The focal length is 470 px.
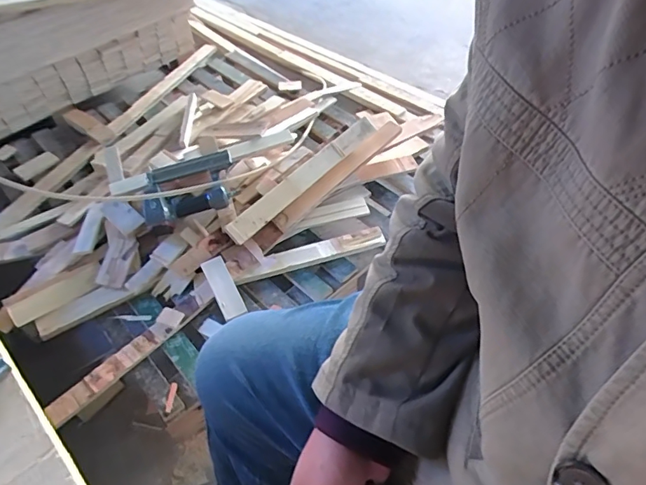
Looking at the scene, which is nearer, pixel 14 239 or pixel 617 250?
pixel 617 250

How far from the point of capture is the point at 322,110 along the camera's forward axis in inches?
58.20

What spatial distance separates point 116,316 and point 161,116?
680 mm

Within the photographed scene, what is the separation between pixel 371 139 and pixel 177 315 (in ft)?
2.268

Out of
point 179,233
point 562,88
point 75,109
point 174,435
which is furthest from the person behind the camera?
point 75,109

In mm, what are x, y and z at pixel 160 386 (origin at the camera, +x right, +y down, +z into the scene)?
(-318, 282, 923)

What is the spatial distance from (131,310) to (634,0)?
1.038 metres

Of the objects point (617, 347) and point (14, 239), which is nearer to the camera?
point (617, 347)

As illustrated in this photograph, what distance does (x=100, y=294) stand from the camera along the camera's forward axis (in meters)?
1.039

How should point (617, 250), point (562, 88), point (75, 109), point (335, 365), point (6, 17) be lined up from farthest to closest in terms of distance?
point (75, 109)
point (6, 17)
point (335, 365)
point (562, 88)
point (617, 250)

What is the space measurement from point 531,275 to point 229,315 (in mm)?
838

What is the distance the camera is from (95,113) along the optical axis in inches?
63.32

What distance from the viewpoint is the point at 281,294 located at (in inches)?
41.16

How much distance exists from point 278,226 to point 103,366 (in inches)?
18.65

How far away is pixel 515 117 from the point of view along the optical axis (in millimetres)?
240

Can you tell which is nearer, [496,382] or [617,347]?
[617,347]

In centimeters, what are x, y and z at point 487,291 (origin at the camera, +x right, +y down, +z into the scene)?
(8.6, 2.5, 24.6)

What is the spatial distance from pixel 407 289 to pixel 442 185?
0.095 metres

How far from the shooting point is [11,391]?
1.306ft

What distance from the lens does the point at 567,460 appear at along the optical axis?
0.207m

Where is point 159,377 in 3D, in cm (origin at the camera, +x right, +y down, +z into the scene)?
(-32.5, 26.7, 93.7)

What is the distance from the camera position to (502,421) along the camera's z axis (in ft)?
0.773

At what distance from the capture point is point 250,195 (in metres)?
1.152
